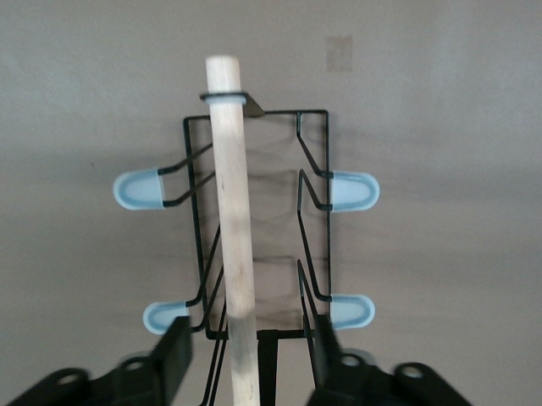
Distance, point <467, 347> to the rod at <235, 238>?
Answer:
about 339mm
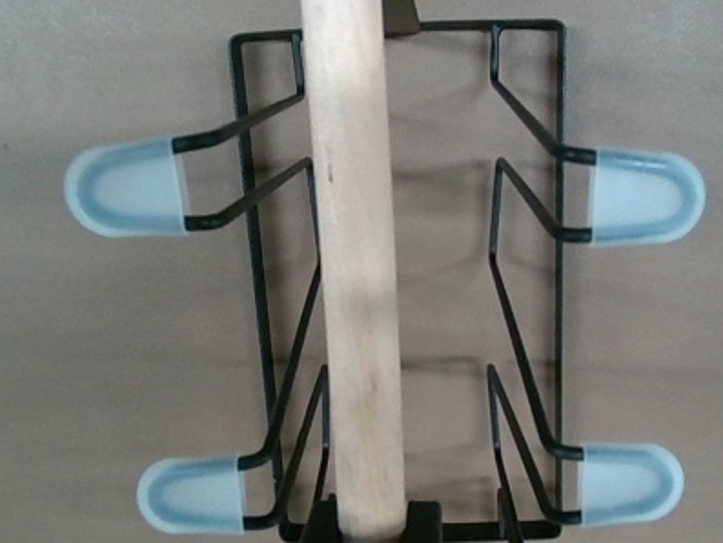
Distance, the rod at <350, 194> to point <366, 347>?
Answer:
about 28mm
